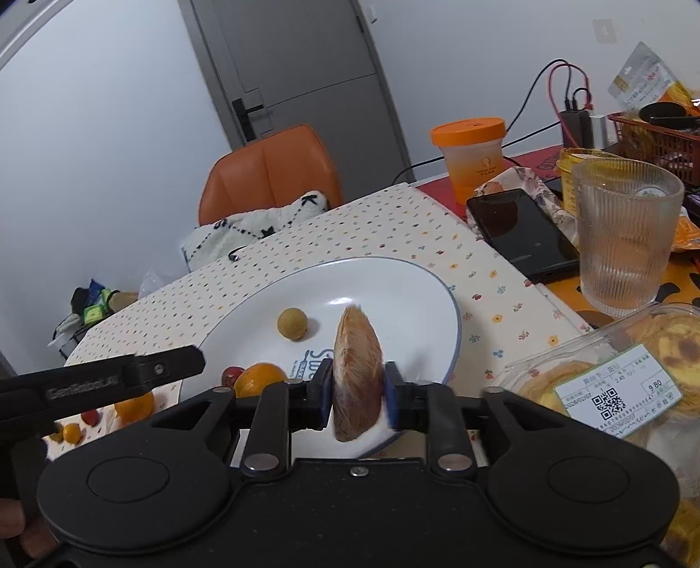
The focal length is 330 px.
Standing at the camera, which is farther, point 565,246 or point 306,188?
point 306,188

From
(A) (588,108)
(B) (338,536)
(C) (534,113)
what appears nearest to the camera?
(B) (338,536)

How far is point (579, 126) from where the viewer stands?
374 mm

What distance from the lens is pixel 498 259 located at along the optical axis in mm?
263

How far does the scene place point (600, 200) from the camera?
0.536 ft

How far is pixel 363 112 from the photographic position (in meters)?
1.608

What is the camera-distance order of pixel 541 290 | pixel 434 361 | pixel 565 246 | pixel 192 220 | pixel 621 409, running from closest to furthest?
pixel 621 409 → pixel 434 361 → pixel 541 290 → pixel 565 246 → pixel 192 220

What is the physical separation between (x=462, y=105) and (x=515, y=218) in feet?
3.173

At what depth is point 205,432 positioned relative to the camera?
65 mm

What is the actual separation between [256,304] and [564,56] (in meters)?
0.831

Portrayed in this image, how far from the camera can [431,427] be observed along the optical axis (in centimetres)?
7.1

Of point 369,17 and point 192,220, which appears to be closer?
point 369,17

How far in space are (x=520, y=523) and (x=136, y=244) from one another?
204.2 cm

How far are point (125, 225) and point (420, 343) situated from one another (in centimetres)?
193.1

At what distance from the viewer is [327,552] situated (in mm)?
35

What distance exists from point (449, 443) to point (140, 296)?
1.827 meters

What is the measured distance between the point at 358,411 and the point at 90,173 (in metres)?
2.055

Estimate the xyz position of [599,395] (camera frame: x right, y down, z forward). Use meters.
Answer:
(0.109, 0.049, 0.108)

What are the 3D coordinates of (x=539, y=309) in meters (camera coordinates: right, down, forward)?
(0.134, 0.018, 0.206)

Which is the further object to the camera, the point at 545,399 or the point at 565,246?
the point at 565,246

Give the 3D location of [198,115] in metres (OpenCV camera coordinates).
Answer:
(-0.790, -0.876, 1.421)

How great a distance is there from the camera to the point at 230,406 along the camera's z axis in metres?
0.083

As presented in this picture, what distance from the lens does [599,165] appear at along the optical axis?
7.54 inches
